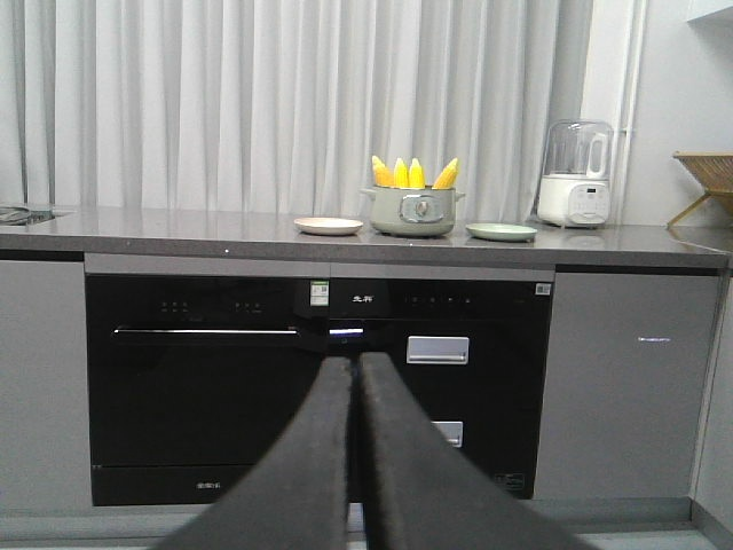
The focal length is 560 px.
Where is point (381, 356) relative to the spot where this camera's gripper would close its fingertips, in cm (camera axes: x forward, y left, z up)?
(-0.3, -0.5, 0.8)

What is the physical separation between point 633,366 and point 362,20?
136.7 cm

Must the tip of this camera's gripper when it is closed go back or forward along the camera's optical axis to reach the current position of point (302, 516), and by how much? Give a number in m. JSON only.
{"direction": "back", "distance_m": 0.056}

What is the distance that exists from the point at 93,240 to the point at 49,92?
86.4 centimetres

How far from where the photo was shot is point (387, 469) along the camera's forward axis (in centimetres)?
7.6

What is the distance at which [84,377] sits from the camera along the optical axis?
54.86 inches

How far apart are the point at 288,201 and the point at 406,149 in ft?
1.492

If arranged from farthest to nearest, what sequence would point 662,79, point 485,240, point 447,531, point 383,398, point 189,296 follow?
point 662,79 > point 485,240 > point 189,296 > point 383,398 > point 447,531

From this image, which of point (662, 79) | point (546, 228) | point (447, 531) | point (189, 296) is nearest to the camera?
point (447, 531)

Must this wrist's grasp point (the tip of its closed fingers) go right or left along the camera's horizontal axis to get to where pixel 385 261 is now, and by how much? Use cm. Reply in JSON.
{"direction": "right", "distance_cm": 7.8}

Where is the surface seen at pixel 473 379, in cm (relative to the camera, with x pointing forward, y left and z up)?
(151.8, -31.8, -34.3)

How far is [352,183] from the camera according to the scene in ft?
6.651

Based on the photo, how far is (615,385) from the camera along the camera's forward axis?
155.2 centimetres

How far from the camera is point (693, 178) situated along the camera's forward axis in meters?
2.126

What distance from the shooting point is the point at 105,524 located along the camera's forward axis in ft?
4.869

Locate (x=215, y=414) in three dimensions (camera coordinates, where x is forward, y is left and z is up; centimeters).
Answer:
(145.3, 35.3, -41.6)

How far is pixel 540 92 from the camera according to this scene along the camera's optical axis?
2.018 metres

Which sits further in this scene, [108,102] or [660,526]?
[108,102]

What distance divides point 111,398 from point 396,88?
4.303 feet

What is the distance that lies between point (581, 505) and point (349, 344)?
2.719 ft

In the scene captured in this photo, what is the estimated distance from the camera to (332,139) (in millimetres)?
1957

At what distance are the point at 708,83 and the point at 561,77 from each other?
0.534 meters

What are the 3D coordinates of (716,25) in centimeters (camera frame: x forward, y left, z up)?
(201.9, -127.9, 79.8)

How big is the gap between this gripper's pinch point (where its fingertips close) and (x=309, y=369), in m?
1.374

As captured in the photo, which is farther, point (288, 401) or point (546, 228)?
point (546, 228)

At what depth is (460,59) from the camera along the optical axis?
1.988 meters

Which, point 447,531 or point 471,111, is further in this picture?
point 471,111
